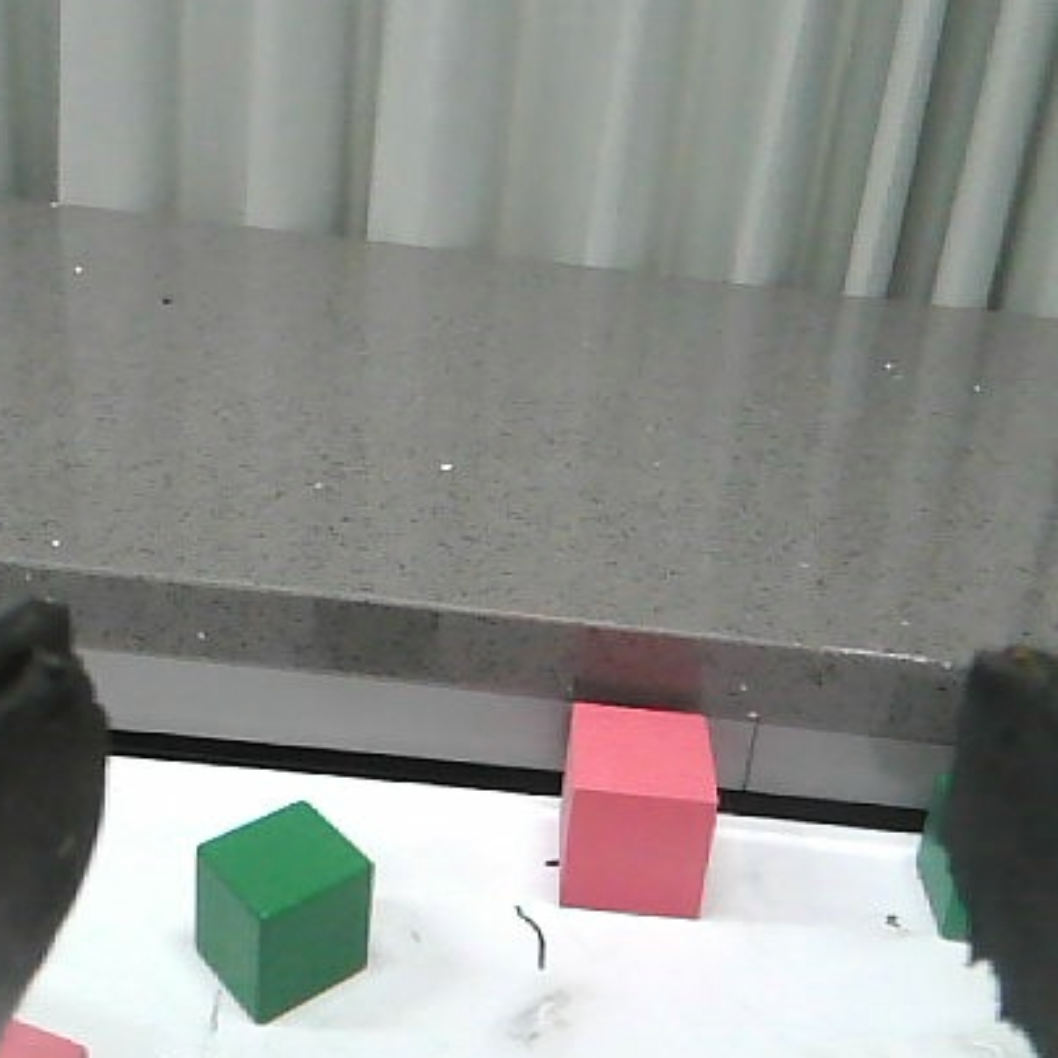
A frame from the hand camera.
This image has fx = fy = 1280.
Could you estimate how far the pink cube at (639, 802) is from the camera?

0.516 meters

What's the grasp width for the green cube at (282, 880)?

0.073 meters

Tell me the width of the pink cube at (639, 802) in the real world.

0.061 meters

